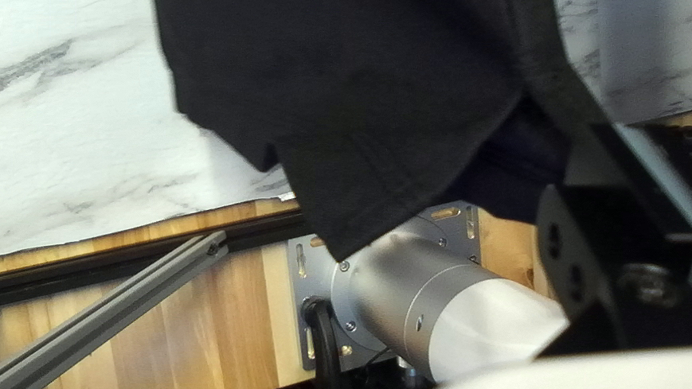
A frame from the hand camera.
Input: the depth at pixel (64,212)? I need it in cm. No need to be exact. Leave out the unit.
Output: 63
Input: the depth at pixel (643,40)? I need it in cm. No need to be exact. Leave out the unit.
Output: 82
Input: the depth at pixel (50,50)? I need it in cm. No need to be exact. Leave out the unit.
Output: 60
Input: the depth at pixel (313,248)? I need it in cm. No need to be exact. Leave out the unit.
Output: 72
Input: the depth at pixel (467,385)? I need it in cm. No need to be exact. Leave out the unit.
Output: 8
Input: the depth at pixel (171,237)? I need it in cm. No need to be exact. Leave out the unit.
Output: 67
